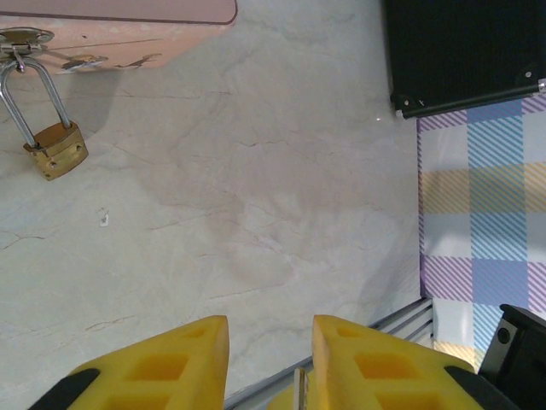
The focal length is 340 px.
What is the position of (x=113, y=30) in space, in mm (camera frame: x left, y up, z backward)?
(73, 83, -156)

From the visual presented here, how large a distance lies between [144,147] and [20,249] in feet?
0.341

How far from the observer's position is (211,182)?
11.59 inches

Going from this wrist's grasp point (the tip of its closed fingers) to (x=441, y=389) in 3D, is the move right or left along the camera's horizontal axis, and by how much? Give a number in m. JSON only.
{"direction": "right", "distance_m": 0.029}

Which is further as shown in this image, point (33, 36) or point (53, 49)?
point (53, 49)

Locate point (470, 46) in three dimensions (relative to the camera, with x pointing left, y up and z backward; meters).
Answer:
(-0.286, 0.225, -0.468)

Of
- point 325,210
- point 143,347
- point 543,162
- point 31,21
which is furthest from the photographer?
point 543,162

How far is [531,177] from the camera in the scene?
583 millimetres

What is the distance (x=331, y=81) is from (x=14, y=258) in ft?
1.274

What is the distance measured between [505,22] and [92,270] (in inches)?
21.99

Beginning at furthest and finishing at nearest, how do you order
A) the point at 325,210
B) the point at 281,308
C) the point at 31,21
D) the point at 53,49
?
1. the point at 325,210
2. the point at 281,308
3. the point at 53,49
4. the point at 31,21

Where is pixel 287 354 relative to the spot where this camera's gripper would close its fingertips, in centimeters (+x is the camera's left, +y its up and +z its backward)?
(-2.1, -12.6, -26.9)

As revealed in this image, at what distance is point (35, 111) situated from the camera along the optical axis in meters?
0.201

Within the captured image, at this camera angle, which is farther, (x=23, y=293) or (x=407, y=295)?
(x=407, y=295)

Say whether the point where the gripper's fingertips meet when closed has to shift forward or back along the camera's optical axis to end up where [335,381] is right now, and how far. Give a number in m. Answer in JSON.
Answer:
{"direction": "back", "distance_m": 0.026}

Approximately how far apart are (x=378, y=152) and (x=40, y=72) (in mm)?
468

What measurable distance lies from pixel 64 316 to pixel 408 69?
55.9cm

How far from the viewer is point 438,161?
688 millimetres

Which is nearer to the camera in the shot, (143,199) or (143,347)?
(143,347)

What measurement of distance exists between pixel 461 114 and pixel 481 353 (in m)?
0.465

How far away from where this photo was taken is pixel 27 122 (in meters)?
0.198

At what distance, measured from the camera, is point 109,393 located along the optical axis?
5.7 centimetres

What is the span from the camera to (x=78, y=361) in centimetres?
21.4

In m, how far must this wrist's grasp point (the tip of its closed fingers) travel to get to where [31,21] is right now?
0.148

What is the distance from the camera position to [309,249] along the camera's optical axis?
1.293 ft

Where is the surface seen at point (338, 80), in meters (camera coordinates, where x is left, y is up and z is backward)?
(-0.095, 0.169, -0.451)

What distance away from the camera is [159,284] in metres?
0.257
